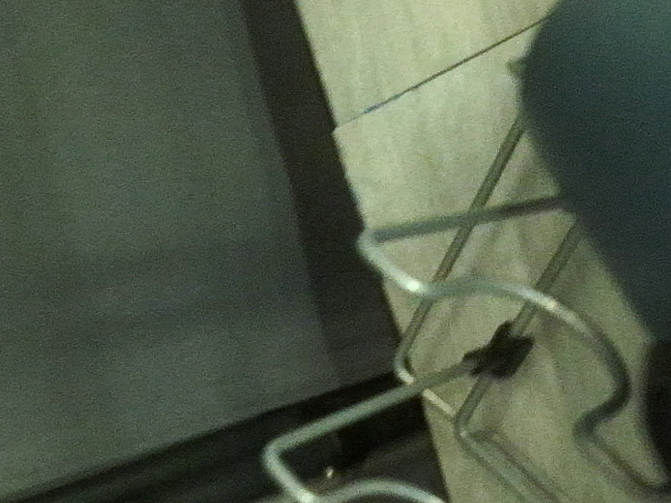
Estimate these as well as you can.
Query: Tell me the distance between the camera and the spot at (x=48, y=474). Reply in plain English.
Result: Its depth is about 34.1 cm.
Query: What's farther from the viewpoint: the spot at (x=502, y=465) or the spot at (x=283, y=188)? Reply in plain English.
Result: The spot at (x=283, y=188) is further away.
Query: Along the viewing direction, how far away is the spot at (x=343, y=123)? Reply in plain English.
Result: 38.5 cm, roughly.
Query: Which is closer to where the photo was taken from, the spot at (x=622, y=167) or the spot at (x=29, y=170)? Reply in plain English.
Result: Going with the spot at (x=622, y=167).
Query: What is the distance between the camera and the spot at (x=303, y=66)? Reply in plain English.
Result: Its depth is about 39.7 cm.
